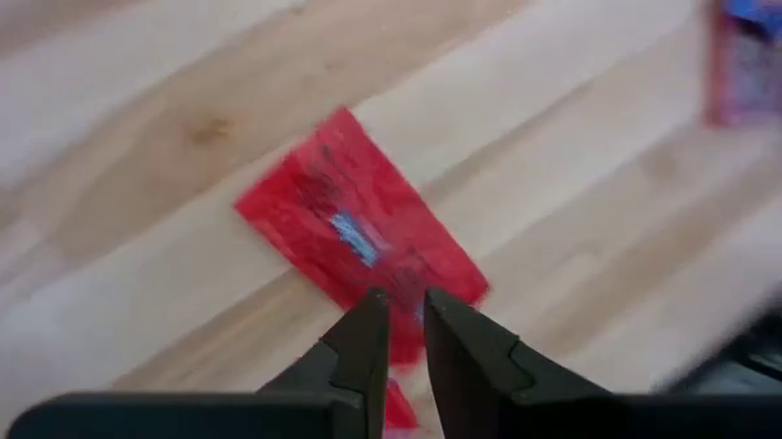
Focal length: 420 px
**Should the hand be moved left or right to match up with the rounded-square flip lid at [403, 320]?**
The camera can't see the rounded-square flip lid from here.

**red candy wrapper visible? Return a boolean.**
true

